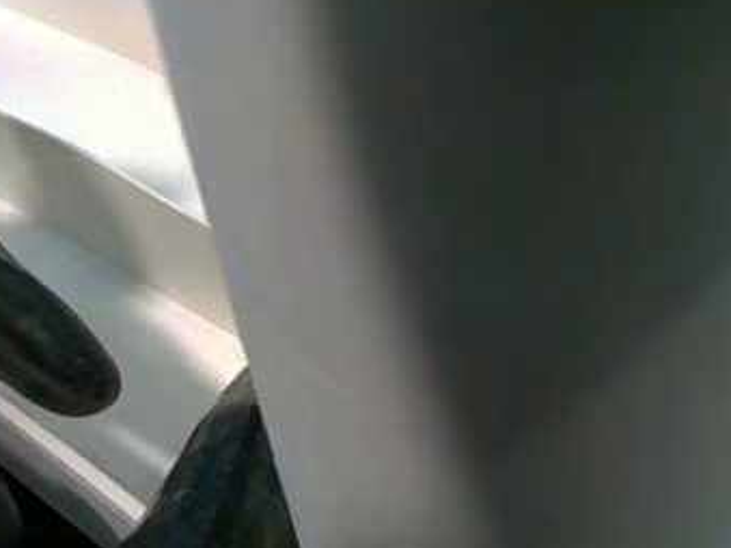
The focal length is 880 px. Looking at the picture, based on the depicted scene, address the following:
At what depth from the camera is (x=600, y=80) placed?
43mm

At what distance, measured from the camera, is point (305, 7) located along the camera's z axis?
0.154 feet

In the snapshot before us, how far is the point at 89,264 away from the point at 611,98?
0.694 feet

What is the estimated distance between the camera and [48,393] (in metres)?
0.137

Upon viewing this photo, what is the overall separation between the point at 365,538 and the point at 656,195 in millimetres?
29

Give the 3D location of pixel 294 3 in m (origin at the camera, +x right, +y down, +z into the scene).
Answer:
(-0.004, -0.015, 0.047)

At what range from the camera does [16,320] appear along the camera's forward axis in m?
0.139

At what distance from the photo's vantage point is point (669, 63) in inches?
1.66

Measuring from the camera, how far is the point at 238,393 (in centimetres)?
7.5

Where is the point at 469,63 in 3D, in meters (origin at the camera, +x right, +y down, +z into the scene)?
(0.005, -0.011, 0.044)

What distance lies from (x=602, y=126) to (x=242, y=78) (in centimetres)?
2.1

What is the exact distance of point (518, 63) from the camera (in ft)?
0.143

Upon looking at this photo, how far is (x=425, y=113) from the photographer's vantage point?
1.83 inches

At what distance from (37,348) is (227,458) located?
8.2 centimetres

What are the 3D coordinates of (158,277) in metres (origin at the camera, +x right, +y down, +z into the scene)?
(-0.052, 0.001, 0.225)

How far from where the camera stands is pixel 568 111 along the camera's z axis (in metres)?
0.044
